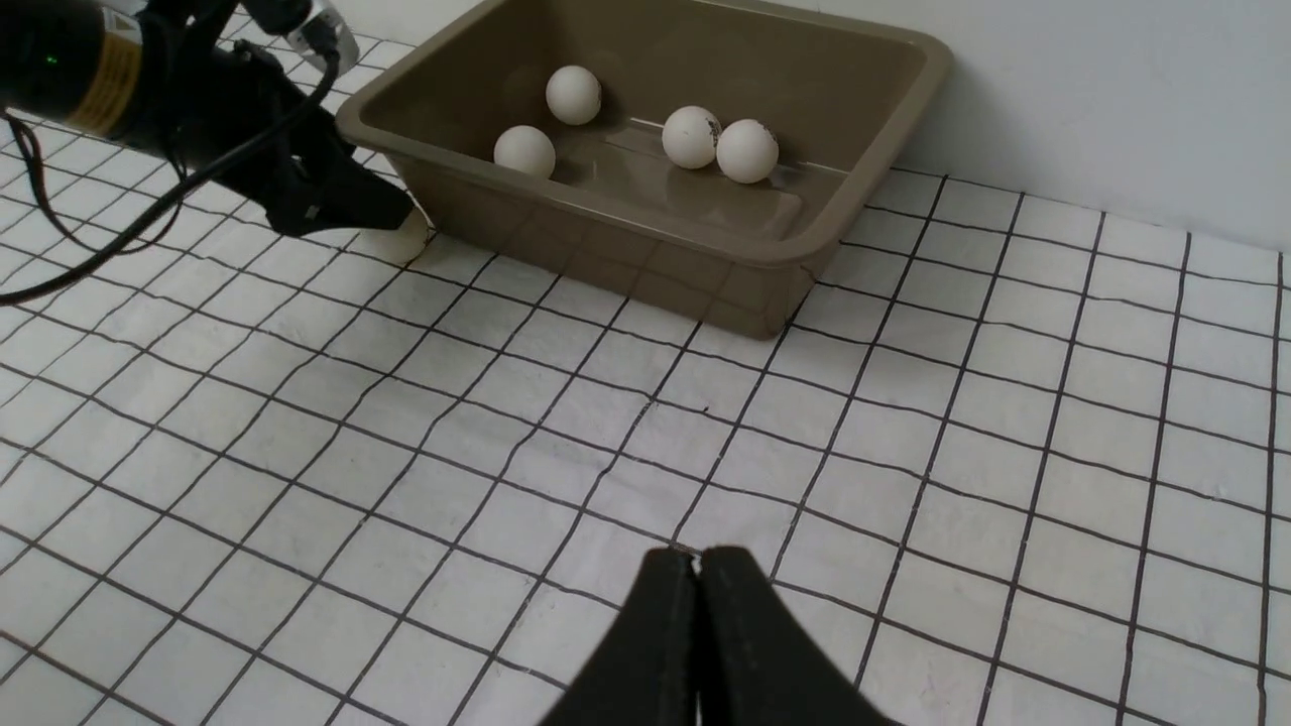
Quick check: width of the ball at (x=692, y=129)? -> 4 centimeters
